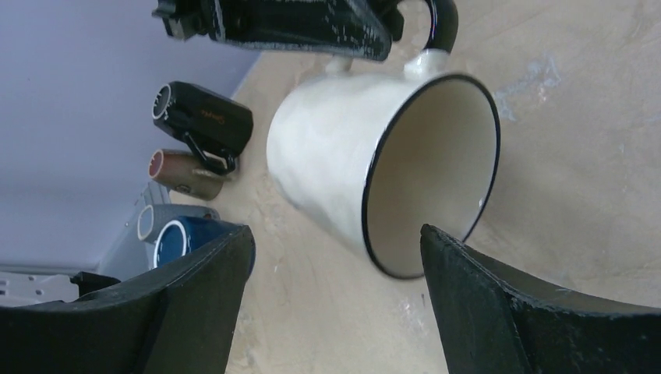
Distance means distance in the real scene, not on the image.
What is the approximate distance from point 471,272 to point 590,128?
204mm

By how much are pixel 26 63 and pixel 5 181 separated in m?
0.20

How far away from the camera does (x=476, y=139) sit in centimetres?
15.8

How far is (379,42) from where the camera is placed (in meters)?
0.15

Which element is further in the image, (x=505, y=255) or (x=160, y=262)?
(x=160, y=262)

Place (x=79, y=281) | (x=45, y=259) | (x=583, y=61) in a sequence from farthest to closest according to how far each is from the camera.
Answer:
(x=45, y=259) → (x=79, y=281) → (x=583, y=61)

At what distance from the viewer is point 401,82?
129 millimetres

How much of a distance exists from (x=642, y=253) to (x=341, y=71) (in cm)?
20.6

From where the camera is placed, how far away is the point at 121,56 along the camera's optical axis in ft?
1.58

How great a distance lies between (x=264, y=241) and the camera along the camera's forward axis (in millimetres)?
409

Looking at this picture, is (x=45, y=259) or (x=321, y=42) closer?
(x=321, y=42)

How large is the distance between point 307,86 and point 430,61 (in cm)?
6.4

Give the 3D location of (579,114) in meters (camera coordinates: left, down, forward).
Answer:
(-0.171, -0.054, 0.236)

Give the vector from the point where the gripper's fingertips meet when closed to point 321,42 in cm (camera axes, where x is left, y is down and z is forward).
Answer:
(0.5, -9.7, 1.1)

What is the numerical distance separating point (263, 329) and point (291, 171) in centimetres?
28.2

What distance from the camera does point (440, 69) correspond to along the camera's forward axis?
0.421 feet

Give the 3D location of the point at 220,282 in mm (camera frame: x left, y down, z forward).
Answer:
(38, 30, 112)

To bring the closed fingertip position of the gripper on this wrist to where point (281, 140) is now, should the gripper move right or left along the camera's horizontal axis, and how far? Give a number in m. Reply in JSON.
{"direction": "left", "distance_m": 0.025}

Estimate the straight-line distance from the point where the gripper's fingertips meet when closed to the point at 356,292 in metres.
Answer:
0.18

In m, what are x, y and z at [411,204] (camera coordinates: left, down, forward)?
(-0.038, 0.007, 0.172)

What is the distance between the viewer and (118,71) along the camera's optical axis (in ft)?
1.61

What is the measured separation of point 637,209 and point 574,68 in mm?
109

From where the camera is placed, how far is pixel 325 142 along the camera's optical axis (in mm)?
138

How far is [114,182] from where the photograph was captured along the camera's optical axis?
60.6cm

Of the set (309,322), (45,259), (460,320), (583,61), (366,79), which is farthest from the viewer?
(45,259)

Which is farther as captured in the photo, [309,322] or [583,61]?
[309,322]

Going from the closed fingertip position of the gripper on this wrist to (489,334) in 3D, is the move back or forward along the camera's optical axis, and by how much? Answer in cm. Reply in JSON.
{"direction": "back", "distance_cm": 6.6}
